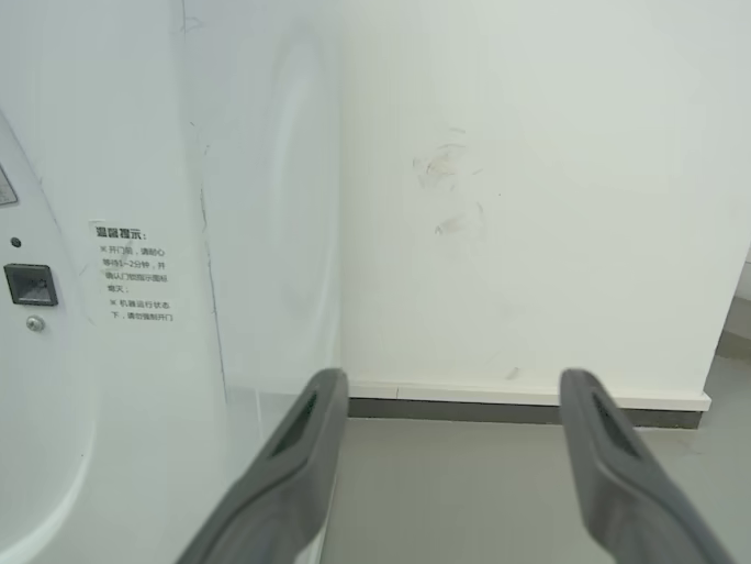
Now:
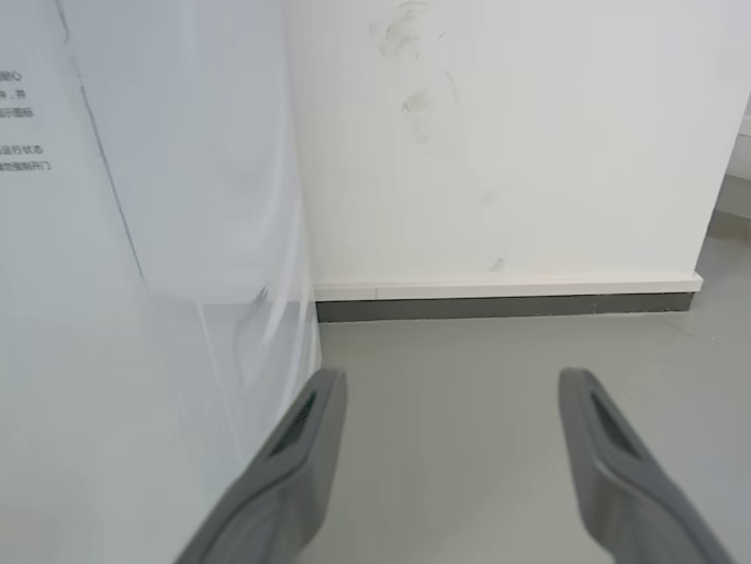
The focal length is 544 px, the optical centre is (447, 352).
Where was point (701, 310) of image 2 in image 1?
[709, 429]
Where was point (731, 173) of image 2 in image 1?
[740, 295]
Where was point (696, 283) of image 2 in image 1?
[705, 402]
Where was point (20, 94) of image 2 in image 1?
[160, 265]
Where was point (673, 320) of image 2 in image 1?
[682, 437]
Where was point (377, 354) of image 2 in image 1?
[394, 451]
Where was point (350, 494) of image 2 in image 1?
out of view
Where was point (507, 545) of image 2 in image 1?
out of view
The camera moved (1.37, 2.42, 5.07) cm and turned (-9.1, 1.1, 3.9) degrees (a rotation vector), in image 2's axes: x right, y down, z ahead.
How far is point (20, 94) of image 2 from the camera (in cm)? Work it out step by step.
In image 1: (160, 265)
Lens distortion: too large to triangulate
Estimated depth ≈ 20.1 cm
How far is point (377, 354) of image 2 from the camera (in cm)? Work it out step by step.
In image 1: (394, 451)
Lens distortion: small
Without the rotation = (394, 451) rotated by (9.1, -1.1, -3.9) degrees = (388, 367)
Parallax in y = 367 - 354 = 13 px
Pixels from centre = 367 - 352 = 15 px
Depth = (focal length · move down - pixels from centre · move ahead) / parallax = (544 · 2.42 - 15 · 5.07) / 13 = (1316.48 - 76.05) / 13 = 1240.43 / 13 = 95.4 cm
